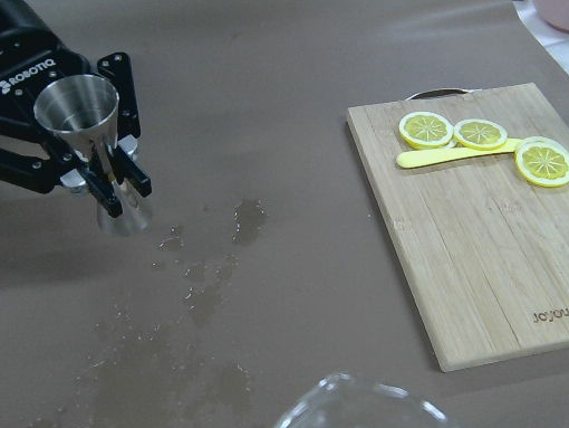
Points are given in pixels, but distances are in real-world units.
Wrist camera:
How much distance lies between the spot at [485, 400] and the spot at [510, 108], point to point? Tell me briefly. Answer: Approximately 352 mm.
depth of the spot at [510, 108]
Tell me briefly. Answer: Approximately 592 mm.
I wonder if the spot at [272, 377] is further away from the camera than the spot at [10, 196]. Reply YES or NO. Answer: NO.
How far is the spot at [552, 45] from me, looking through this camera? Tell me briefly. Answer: 835 mm, roughly.
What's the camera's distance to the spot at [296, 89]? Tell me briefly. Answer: Estimated at 664 mm.
